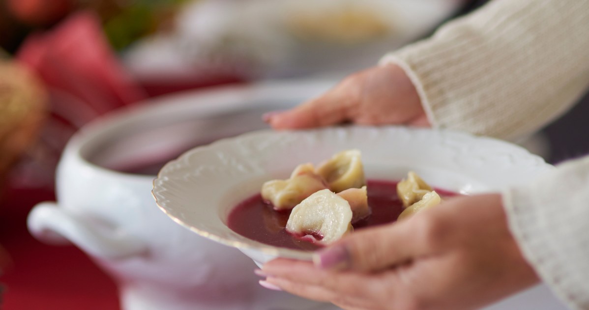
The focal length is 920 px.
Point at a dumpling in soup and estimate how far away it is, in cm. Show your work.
Pixel: (321, 217)
Opposite edges: (286, 223), (351, 213)
Span in pixels = √((351 − 286)² + (223 − 213)²) = 66 px
Physical span ≈ 3.7 cm
Depth = focal length × physical span / span in pixels = 920 × 3.7 / 66 = 51.6 cm
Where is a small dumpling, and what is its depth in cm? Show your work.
Pixel: (293, 187)
Opposite edges: (264, 200), (320, 176)
Span in pixels = √((320 − 264)² + (200 − 176)²) = 61 px
Physical span ≈ 3.7 cm
Depth = focal length × physical span / span in pixels = 920 × 3.7 / 61 = 55.8 cm
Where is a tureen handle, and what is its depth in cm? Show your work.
Pixel: (80, 232)
Opposite edges: (27, 217), (145, 251)
Span in pixels = √((145 − 27)² + (251 − 217)²) = 123 px
Physical span ≈ 8.3 cm
Depth = focal length × physical span / span in pixels = 920 × 8.3 / 123 = 62.1 cm
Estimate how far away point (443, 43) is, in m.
0.636
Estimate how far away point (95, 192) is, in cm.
64.2
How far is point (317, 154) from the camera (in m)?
0.616
